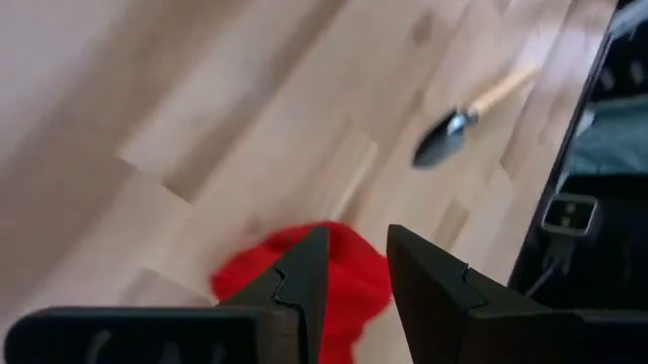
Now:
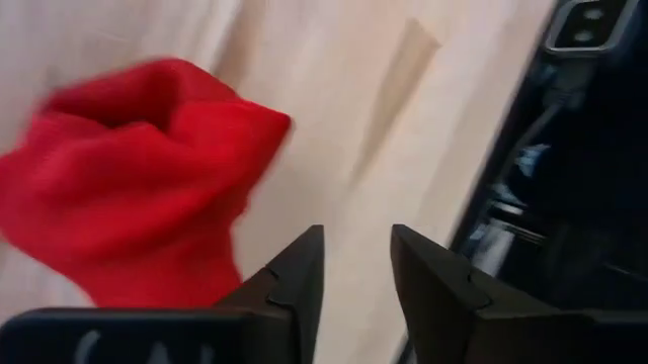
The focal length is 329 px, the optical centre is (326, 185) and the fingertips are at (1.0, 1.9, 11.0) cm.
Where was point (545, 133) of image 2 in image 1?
[542, 289]
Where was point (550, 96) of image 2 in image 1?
[546, 261]
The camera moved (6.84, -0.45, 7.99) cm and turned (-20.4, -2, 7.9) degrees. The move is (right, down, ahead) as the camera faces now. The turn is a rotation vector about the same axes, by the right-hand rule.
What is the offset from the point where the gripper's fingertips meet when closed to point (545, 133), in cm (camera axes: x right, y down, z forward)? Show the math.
In image 1: (542, 289)
Lens distortion: small, but the point shifts too little to triangulate reliably
Depth by eye: about 28.1 cm
Right of the camera: about 18.9 cm
Down from the camera: about -4.5 cm
Offset = (right, down, depth) - fingertips = (18.9, -4.5, 28.1) - (1.0, 1.9, 11.0) = (17.9, -6.4, 17.1) cm
If I closed now, would that point be between the fingertips? no
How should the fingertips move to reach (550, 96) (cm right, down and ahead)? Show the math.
In image 1: (546, 261)
Lens distortion: small, but the point shifts too little to triangulate reliably
Depth by eye: about 27.1 cm
Right of the camera: about 18.7 cm
Down from the camera: about -7.4 cm
Offset = (right, down, depth) - fingertips = (18.7, -7.4, 27.1) - (1.0, 1.9, 11.0) = (17.7, -9.3, 16.1) cm
If I closed now, would that point be between the fingertips? no
